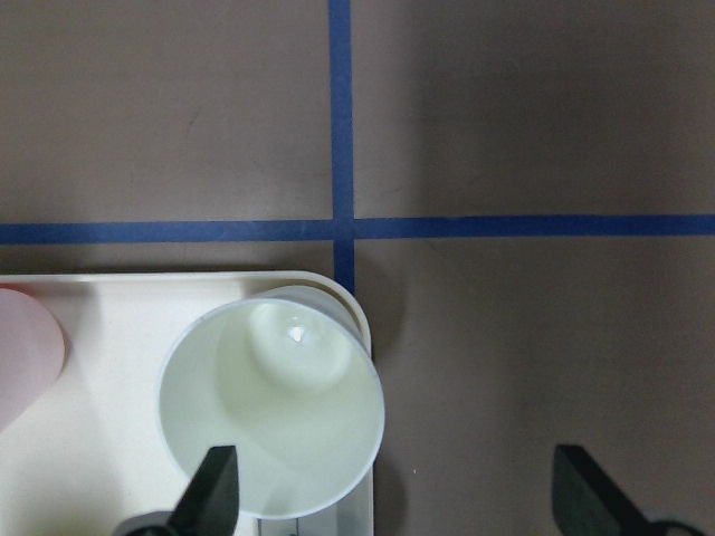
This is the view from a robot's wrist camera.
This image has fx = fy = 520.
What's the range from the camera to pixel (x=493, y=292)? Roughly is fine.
about 0.25 m
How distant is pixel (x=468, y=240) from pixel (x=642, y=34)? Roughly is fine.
about 0.12 m
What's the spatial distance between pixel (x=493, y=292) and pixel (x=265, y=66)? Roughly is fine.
about 0.15 m
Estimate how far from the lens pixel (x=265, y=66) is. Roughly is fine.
about 0.24 m
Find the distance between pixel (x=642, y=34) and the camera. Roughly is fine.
about 0.23 m
